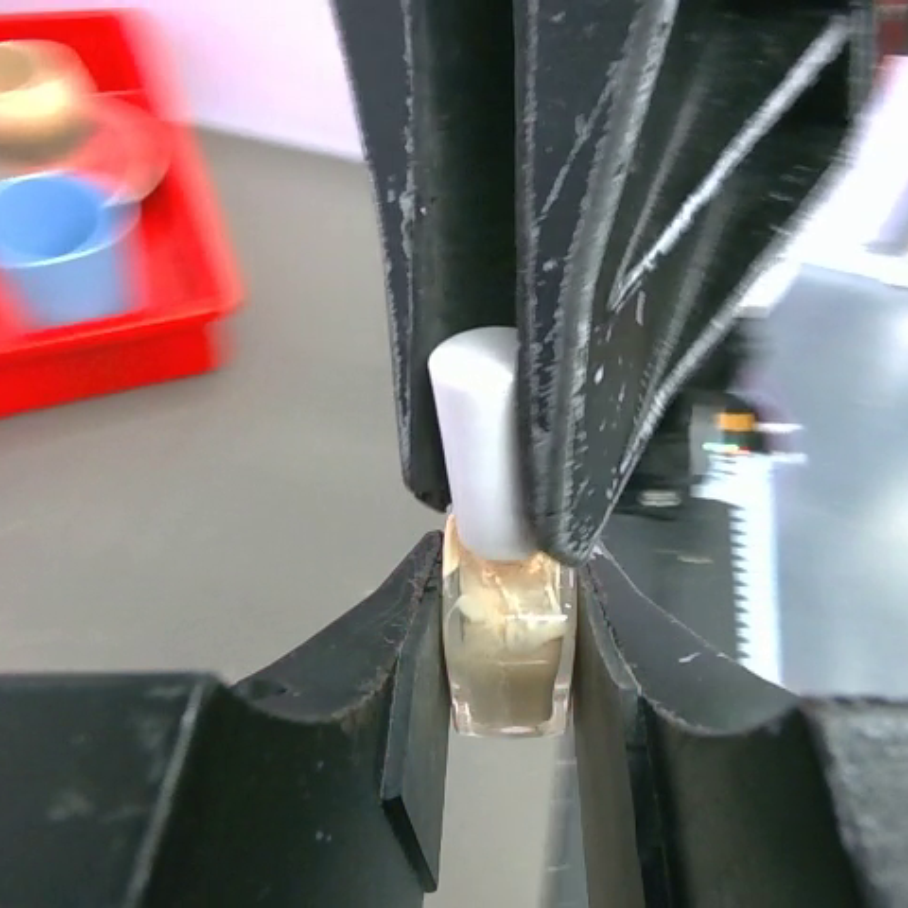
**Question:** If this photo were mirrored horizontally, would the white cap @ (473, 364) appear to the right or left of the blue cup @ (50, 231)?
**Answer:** Left.

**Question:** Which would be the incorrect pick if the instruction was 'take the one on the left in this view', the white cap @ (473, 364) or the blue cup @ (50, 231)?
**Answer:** The white cap.

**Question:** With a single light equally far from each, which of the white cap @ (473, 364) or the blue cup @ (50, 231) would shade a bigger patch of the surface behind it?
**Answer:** The blue cup.

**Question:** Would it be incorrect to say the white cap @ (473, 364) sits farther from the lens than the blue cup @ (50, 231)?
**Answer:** Yes.

